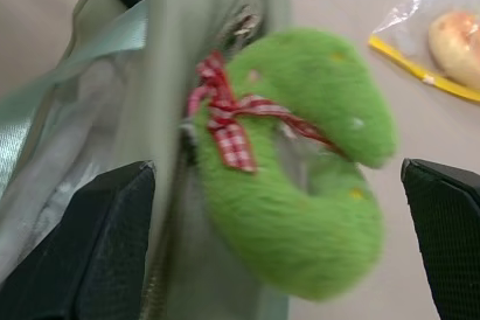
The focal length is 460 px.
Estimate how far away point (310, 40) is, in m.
0.117
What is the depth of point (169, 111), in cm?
12.0
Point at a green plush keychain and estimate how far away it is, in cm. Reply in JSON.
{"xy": [310, 242], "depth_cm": 9.7}
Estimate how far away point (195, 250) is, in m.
0.115
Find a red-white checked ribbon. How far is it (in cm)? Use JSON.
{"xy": [230, 136], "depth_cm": 11.1}
